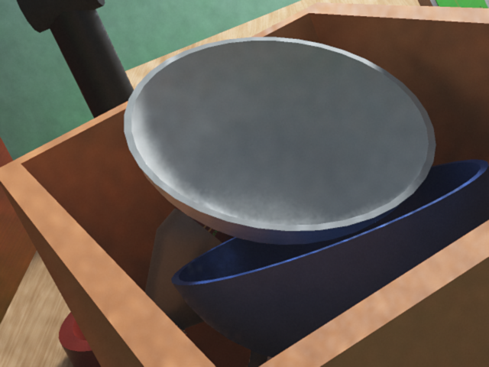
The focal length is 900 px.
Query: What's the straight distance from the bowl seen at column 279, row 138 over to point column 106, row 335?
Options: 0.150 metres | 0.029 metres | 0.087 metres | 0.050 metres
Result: 0.150 metres
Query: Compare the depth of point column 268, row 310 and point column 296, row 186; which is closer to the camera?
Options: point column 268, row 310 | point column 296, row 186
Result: point column 268, row 310
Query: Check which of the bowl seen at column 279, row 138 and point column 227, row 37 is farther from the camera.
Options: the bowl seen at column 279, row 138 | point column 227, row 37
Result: point column 227, row 37
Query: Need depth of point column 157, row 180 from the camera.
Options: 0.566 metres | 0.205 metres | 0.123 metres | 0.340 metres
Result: 0.340 metres
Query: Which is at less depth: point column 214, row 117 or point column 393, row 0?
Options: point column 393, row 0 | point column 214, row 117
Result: point column 214, row 117
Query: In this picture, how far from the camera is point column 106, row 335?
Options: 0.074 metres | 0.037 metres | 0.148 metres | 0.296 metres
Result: 0.296 metres
